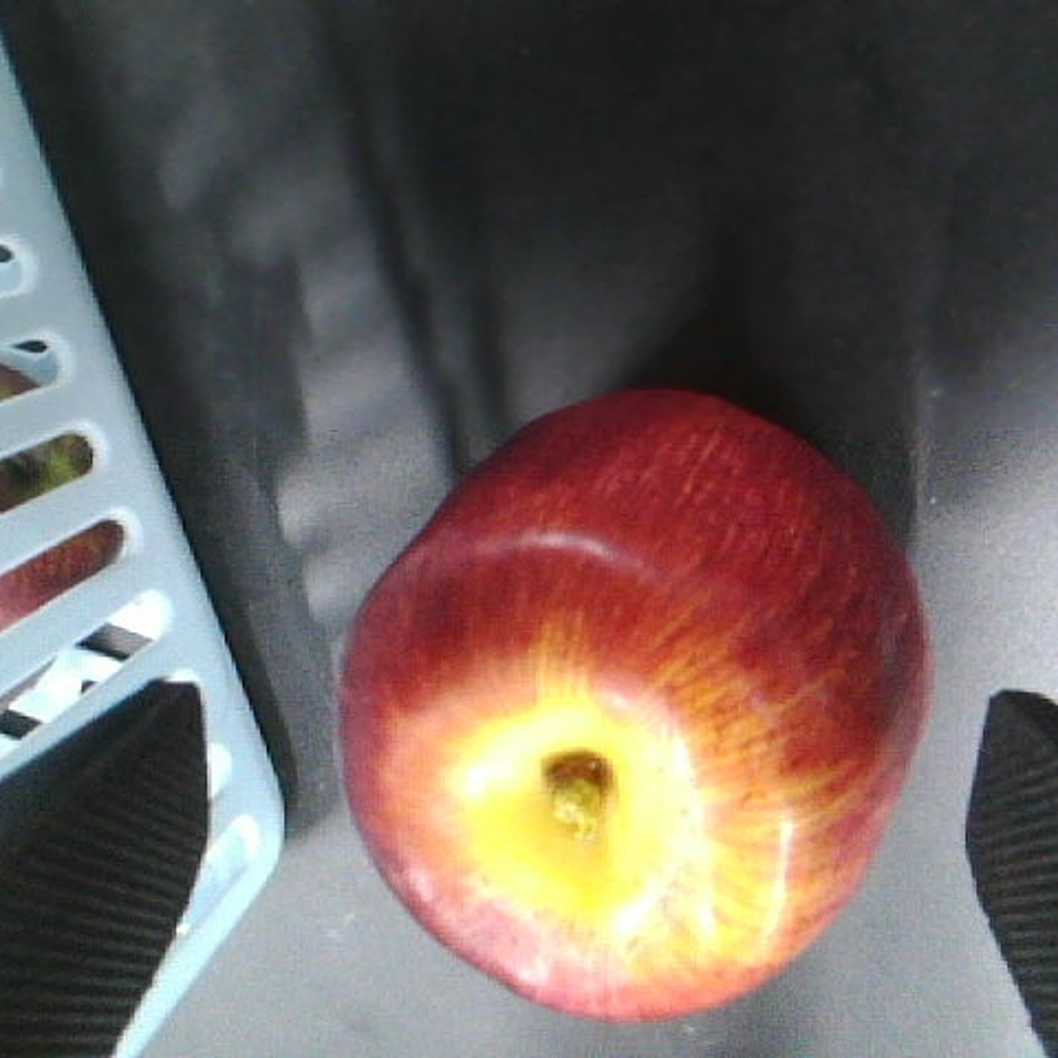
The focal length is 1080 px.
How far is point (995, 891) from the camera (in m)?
0.115
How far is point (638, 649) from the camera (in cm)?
11.9
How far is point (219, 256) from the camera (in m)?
0.201
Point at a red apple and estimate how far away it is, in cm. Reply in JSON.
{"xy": [633, 677], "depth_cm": 11.9}
